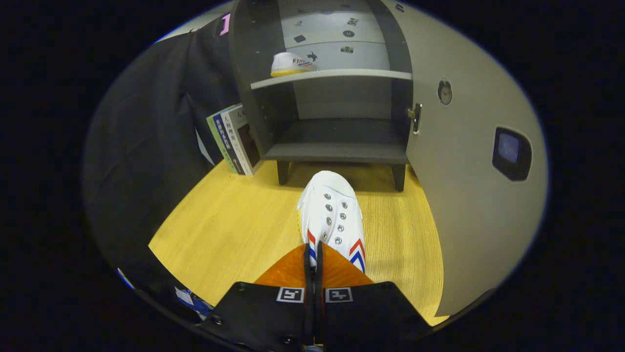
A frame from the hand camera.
the wooden floor at (229, 230) camera depth (mm) = 330
sensor-to-spot at (240, 92) distance (mm) = 249
further back: the spot at (447, 166) or the spot at (190, 176) = spot at (190, 176)
dist the spot at (367, 93) to the wooden floor at (229, 230) (mm) = 611
the spot at (238, 107) depth estimate (mm) = 389
